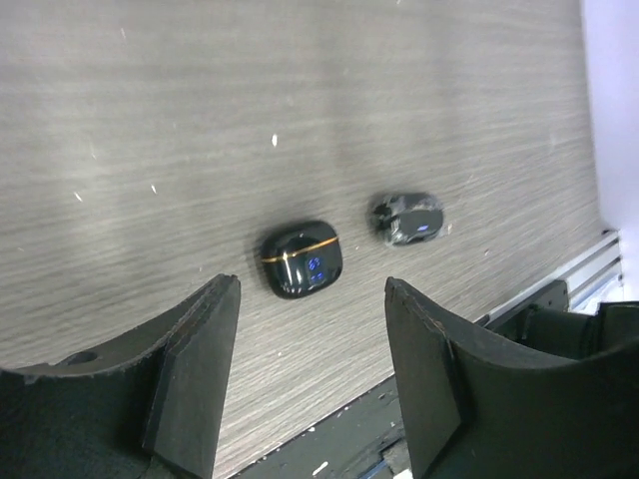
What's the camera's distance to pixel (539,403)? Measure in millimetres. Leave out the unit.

50

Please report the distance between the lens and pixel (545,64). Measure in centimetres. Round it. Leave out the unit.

46

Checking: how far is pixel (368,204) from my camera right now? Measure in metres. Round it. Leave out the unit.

0.29

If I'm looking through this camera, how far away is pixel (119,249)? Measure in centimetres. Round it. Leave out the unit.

19

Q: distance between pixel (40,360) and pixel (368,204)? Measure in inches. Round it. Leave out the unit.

8

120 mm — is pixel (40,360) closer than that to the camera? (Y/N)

N

